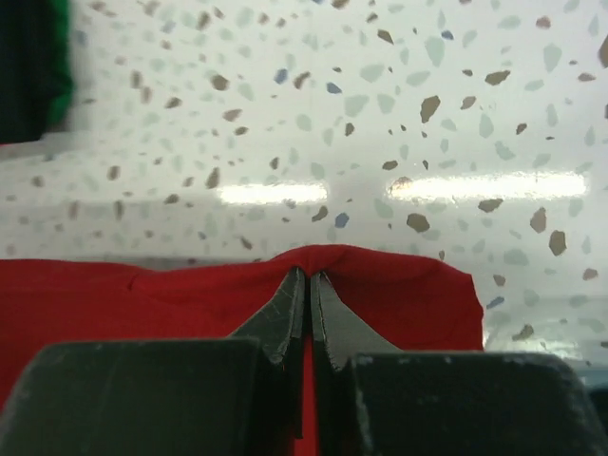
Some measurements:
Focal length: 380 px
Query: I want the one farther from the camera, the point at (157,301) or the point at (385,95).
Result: The point at (385,95)
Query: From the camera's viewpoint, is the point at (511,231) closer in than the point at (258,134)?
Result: Yes
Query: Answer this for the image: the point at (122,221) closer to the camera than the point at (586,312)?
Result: No
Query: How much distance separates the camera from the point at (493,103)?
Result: About 314 millimetres
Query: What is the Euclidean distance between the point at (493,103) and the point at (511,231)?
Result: About 110 millimetres
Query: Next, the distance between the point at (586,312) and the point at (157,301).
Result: About 346 millimetres
